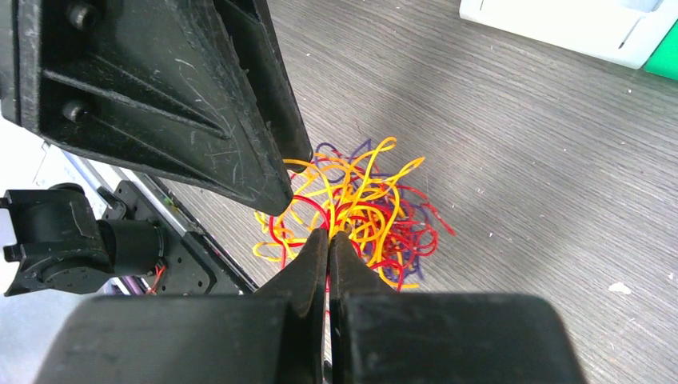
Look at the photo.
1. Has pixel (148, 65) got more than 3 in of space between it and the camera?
Yes.
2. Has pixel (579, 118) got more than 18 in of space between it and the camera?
No.
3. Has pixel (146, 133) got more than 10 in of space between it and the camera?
No.
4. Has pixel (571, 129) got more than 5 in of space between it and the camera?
Yes.
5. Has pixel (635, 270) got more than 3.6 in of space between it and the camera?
Yes.
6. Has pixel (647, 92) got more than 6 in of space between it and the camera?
Yes.
